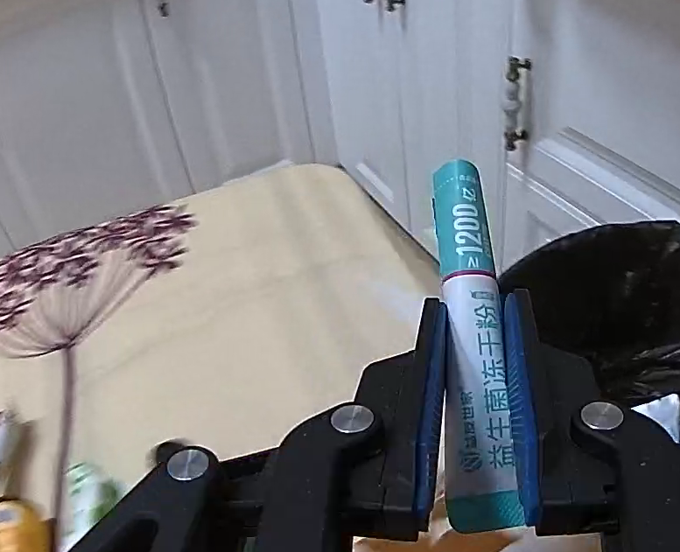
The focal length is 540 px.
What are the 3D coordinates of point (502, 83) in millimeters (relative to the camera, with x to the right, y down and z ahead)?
(191, -229, 589)

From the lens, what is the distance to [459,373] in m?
0.11

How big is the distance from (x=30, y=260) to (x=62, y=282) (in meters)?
0.04

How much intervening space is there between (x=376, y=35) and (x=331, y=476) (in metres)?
0.86

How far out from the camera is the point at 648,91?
403 mm

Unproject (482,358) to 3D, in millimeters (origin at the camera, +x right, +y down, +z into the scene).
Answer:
(28, 17, 107)

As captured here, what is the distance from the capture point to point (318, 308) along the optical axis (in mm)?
245

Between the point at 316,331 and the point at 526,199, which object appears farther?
the point at 526,199

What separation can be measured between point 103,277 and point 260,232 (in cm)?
9.6

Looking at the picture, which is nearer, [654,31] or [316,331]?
[316,331]

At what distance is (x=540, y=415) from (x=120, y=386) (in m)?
0.20

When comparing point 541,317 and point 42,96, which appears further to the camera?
point 42,96

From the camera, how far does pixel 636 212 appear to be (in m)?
0.48

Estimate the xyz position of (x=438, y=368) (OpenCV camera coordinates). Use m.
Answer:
(0.017, 0.017, 0.097)

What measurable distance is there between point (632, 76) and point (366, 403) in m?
0.46

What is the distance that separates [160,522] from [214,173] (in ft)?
3.78

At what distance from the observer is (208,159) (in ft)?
3.71

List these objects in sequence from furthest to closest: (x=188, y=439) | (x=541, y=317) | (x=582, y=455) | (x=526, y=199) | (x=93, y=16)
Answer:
(x=93, y=16) → (x=526, y=199) → (x=541, y=317) → (x=188, y=439) → (x=582, y=455)

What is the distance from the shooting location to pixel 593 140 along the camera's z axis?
499 millimetres

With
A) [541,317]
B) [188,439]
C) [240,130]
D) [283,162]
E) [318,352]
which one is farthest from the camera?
[283,162]

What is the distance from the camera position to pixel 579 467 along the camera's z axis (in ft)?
0.23

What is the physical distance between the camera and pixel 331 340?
9.10 inches

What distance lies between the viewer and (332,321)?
23.8cm
